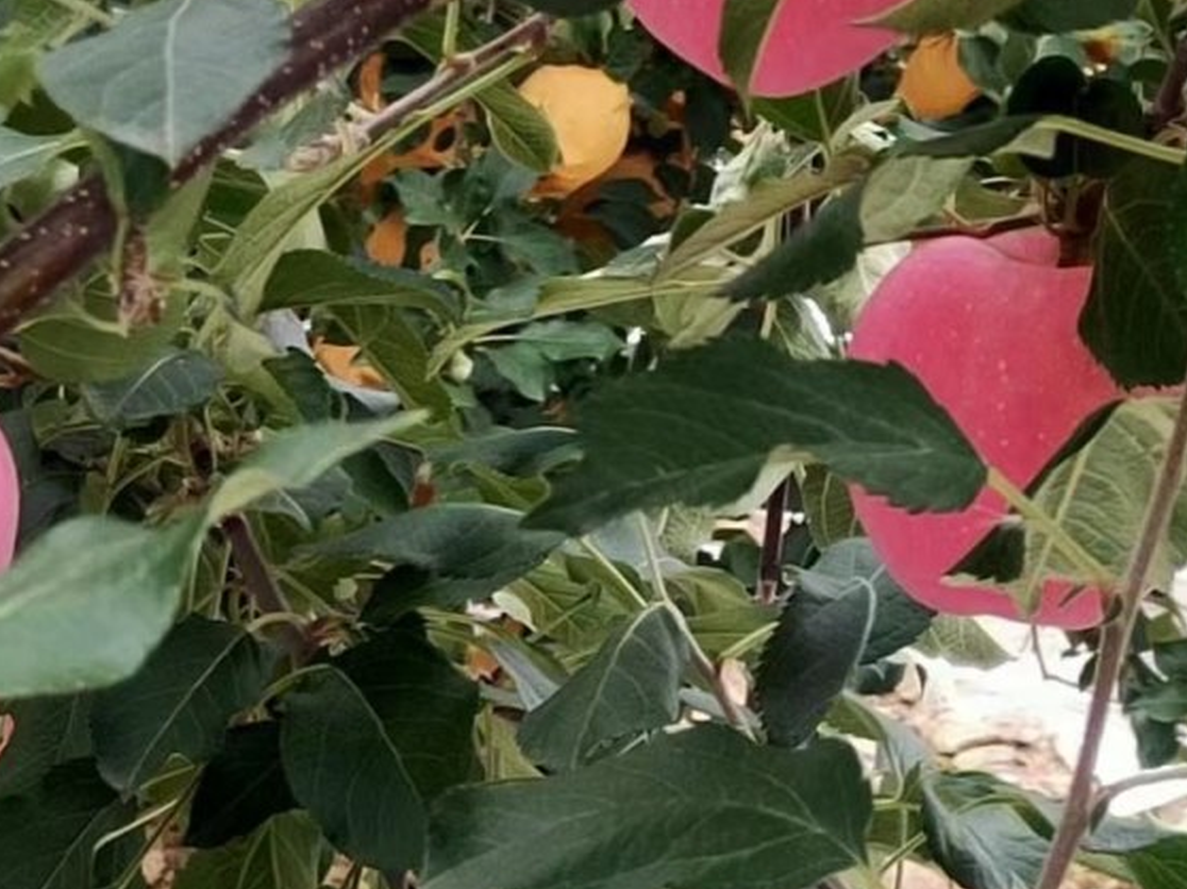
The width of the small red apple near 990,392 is 8.9 cm.
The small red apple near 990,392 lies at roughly 82.9 cm from the camera.
